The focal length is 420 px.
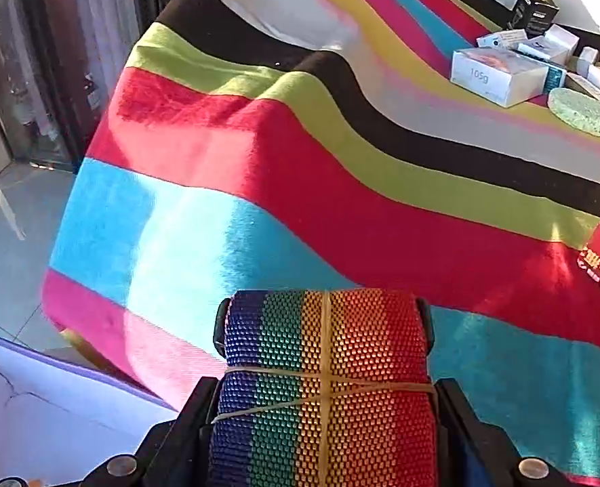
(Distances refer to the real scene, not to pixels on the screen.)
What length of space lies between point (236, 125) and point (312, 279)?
0.08 metres

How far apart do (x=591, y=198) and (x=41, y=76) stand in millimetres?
1417

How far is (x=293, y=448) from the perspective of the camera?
0.08 meters

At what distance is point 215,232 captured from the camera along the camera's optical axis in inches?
6.81

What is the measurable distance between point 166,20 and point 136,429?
0.902ft

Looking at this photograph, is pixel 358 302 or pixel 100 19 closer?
pixel 358 302

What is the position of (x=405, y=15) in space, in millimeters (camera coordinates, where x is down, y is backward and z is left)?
(-230, -366, -101)

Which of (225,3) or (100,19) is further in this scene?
(100,19)

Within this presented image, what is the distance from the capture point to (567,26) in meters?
0.43

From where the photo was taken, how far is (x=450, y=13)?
0.42 metres

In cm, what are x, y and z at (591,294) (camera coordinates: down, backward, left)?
(2.4, -17.5, -14.8)

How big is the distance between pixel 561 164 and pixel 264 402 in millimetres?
284

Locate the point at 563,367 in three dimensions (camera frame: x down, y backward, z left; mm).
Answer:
(53, -151, -115)

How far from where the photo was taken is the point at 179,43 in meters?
0.24

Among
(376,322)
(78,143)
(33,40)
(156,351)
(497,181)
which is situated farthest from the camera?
(78,143)

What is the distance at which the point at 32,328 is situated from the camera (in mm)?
869

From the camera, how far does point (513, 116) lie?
1.042ft

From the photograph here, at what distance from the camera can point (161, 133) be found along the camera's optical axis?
0.667 feet

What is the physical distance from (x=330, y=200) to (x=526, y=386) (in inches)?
4.87

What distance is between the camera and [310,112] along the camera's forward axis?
22.5 cm

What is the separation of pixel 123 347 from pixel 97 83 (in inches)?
51.58

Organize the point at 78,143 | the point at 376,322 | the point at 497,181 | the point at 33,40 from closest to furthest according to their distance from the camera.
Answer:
the point at 376,322, the point at 497,181, the point at 33,40, the point at 78,143

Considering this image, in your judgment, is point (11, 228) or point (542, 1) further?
point (11, 228)
